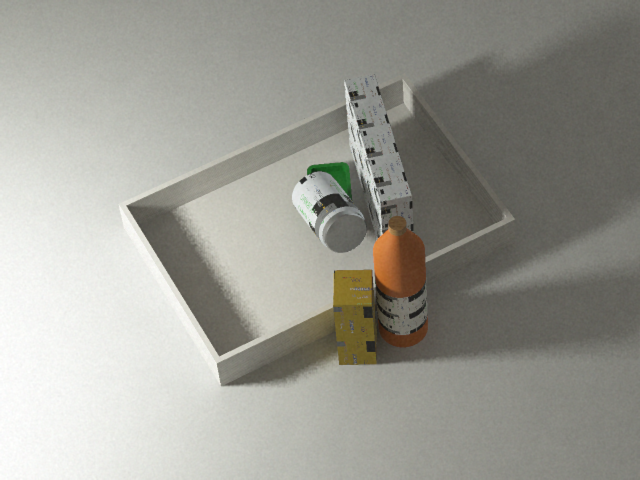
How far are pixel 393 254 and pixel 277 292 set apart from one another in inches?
13.91

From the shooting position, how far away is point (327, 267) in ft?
12.830

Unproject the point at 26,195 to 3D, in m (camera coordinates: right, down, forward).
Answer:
(-0.552, -0.084, 4.055)

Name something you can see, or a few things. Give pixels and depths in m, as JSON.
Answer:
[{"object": "bottle", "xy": [400, 285], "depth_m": 3.647}]

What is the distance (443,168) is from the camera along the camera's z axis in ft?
13.210

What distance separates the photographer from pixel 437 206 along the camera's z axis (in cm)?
397.6

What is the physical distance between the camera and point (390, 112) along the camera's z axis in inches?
161.94

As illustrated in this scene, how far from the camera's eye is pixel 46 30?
169.13 inches

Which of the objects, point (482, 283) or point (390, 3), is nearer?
point (482, 283)

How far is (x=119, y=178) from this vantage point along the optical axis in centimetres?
406.5

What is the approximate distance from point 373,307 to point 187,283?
395mm

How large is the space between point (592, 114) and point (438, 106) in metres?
0.292

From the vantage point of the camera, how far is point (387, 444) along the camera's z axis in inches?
145.26

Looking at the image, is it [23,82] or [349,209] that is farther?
[23,82]

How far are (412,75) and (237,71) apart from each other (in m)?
0.341

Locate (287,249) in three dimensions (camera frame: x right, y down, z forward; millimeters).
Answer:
(-59, 17, 3940)

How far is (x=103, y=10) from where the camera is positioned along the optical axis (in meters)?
4.318

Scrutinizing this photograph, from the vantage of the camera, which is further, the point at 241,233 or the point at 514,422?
the point at 241,233
